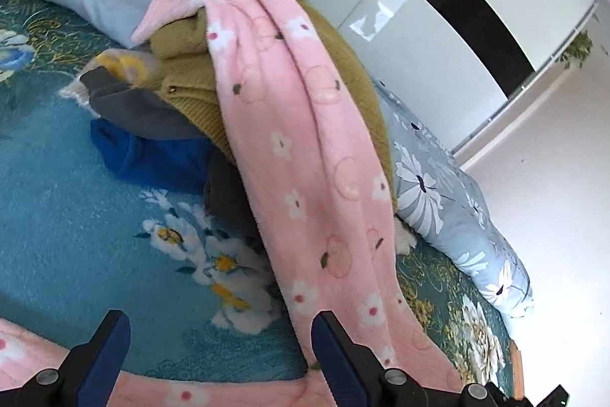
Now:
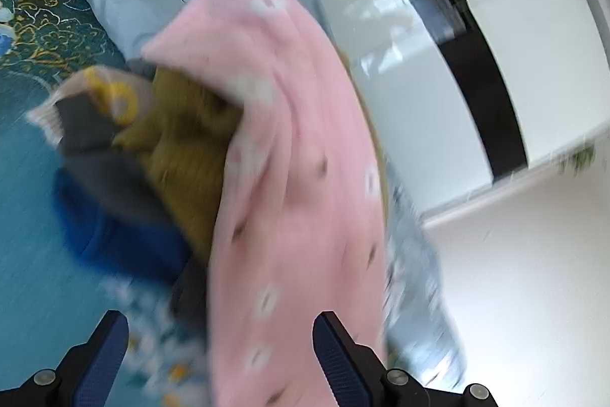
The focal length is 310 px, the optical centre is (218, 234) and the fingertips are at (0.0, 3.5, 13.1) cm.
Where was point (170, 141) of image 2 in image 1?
[172, 73]
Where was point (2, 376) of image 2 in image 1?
[57, 269]
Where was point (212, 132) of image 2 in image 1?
[198, 51]
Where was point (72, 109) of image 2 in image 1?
[93, 77]
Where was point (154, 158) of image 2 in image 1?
[163, 85]
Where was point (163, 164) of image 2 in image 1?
[170, 87]
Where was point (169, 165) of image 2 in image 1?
[173, 84]
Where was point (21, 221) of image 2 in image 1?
[68, 157]
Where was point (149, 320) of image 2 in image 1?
[189, 220]
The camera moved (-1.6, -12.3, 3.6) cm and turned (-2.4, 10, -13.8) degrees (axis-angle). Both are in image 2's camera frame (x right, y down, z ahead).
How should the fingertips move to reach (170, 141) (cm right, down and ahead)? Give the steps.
In image 1: (172, 73)
Lens distortion: too large to triangulate
Depth ≈ 25.8 cm
Right of the camera ≈ -4.1 cm
Down from the camera ≈ -8.0 cm
Offset = (right, down, depth) - fingertips = (-4.1, -8.0, 25.8) - (0.0, 3.5, 13.1) = (-4.1, -11.5, 12.7) cm
Would closing now pinch that exact spot? no
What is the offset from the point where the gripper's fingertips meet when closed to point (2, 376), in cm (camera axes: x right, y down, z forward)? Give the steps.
In image 1: (57, 269)
Lens distortion: too large to triangulate
Depth ≈ 17.1 cm
Right of the camera ≈ -16.0 cm
Down from the camera ≈ 10.6 cm
Offset = (right, down, depth) - fingertips = (-16.0, 10.6, 17.1) - (0.0, 3.5, 13.1) = (-16.0, 7.1, 4.0) cm
Would closing now pinch that exact spot? no
